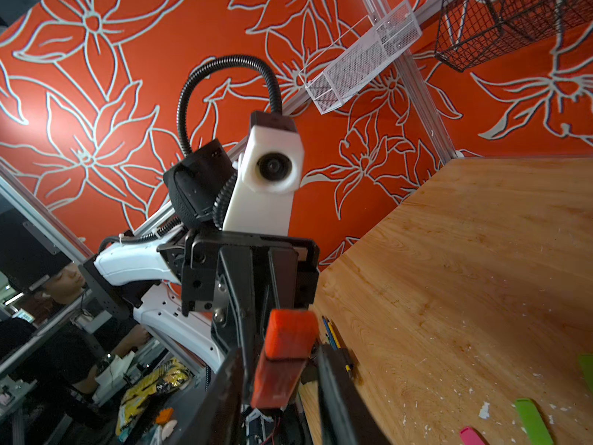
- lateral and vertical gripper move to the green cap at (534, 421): Right: 27.2 centimetres; down: 21.6 centimetres.
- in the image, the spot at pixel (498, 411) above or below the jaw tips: Below.
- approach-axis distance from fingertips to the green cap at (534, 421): 8.8 centimetres.
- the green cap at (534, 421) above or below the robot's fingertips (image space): Below.
